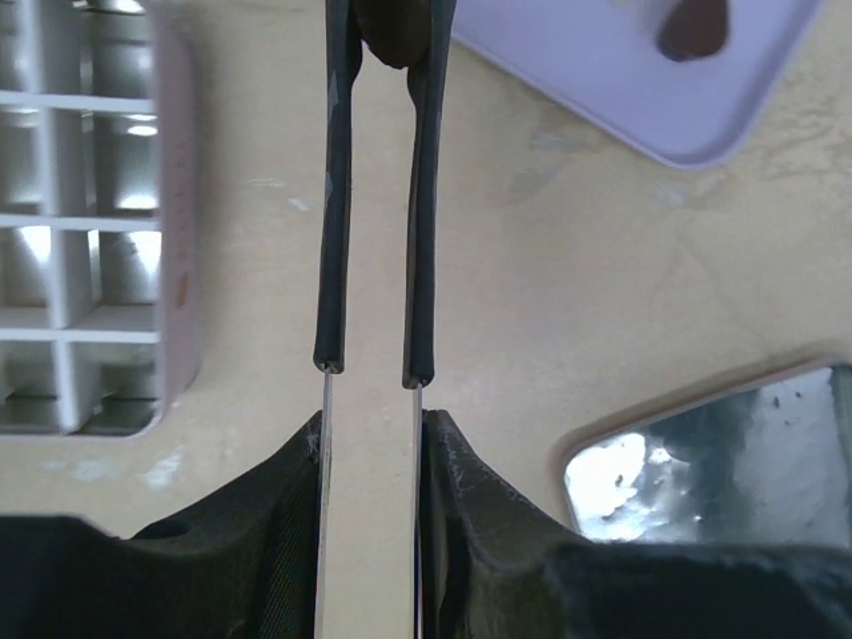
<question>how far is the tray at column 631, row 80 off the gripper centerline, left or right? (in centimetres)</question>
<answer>right 11.6</answer>
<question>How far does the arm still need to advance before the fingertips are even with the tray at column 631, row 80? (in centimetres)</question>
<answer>20.2</answer>
